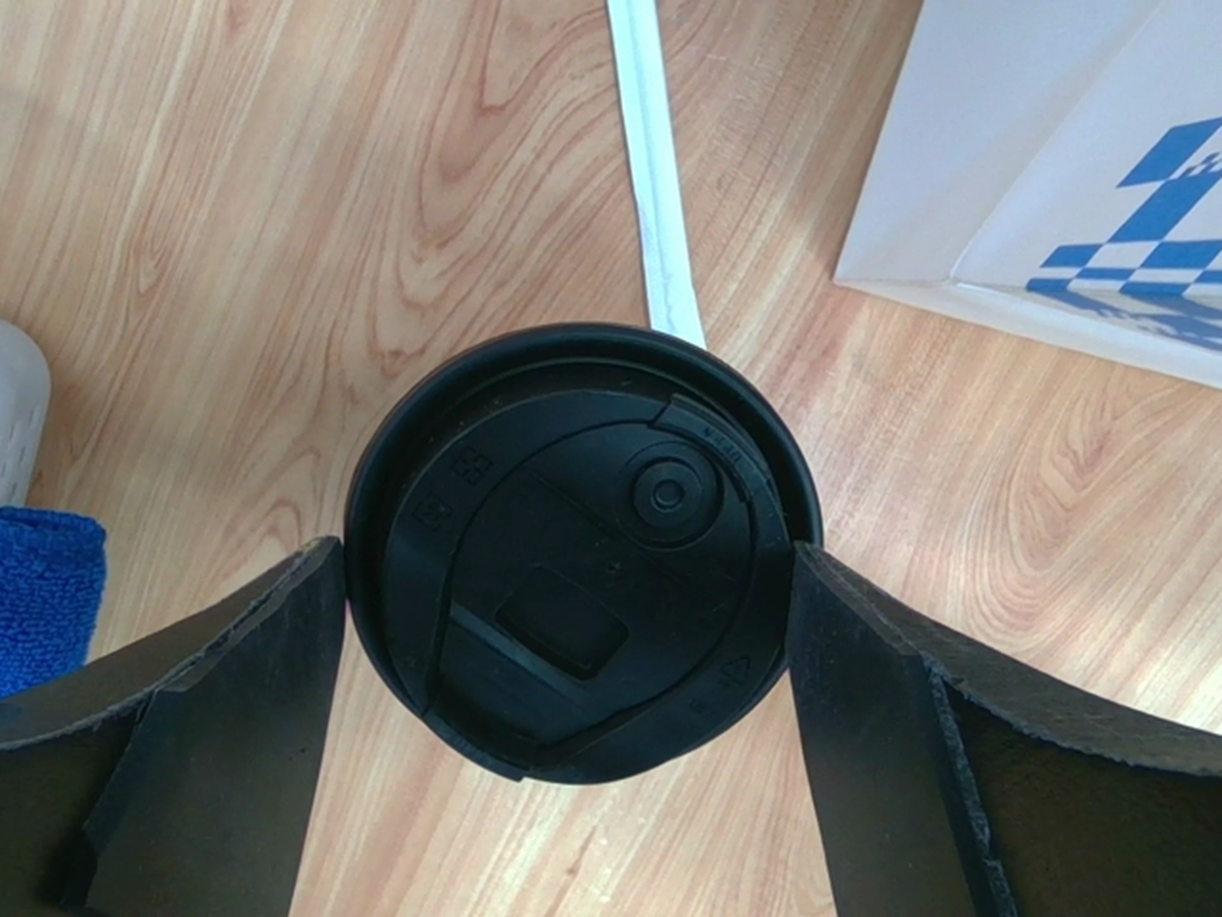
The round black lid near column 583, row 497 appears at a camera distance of 5.4 in.
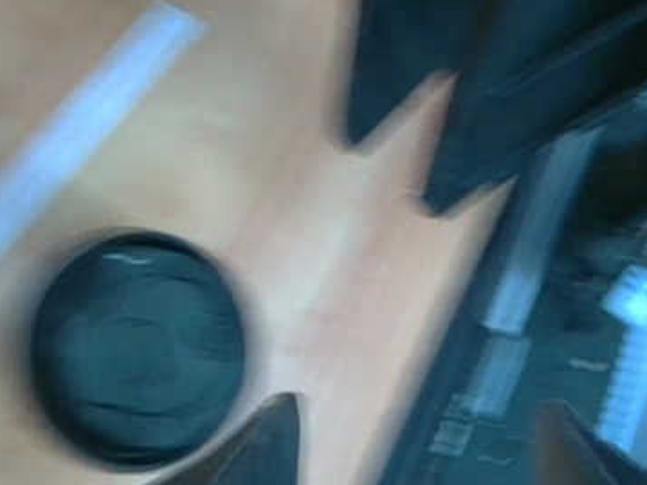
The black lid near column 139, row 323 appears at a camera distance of 10.7 in.
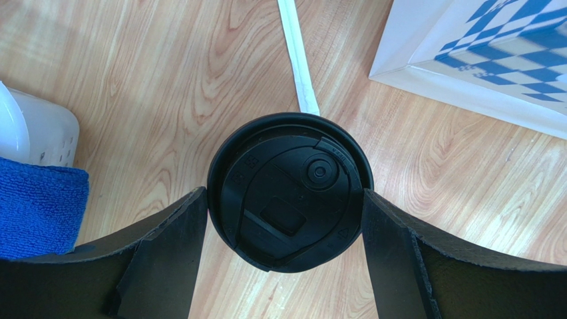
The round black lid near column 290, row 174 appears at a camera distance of 5.4 in.
